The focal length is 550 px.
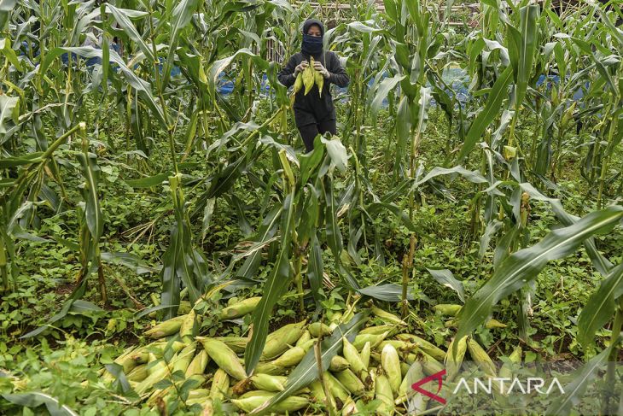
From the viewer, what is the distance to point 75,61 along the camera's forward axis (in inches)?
249

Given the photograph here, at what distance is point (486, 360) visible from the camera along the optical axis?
2645 mm

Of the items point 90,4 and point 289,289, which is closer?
point 289,289

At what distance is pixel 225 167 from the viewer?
11.1 ft

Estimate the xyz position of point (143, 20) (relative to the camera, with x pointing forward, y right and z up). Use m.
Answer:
(4.08, -1.24, 1.39)

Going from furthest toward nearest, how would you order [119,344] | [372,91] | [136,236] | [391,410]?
[136,236] → [372,91] → [119,344] → [391,410]

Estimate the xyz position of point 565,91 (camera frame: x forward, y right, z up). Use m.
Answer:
(4.80, 2.21, 1.01)

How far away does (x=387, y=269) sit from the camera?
3463mm

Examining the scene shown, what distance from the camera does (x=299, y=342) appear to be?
2.73 m

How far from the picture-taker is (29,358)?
2307 mm

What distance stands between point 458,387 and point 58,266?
8.71 ft

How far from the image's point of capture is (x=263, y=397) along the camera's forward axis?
2381 millimetres

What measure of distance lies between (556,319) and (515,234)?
0.63m

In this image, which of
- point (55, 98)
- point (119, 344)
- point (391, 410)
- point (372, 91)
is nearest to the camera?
point (391, 410)

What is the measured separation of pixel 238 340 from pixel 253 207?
4.81ft

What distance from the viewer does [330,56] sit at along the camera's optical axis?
4.80 m

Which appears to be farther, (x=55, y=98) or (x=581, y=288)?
(x=55, y=98)

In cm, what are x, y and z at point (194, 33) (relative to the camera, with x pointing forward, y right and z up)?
(491, -104, 155)

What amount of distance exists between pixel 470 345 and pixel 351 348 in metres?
0.59

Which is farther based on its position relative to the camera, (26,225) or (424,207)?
(424,207)

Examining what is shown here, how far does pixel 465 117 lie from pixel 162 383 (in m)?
3.17

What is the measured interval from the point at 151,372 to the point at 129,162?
315 centimetres

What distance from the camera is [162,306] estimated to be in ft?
9.74
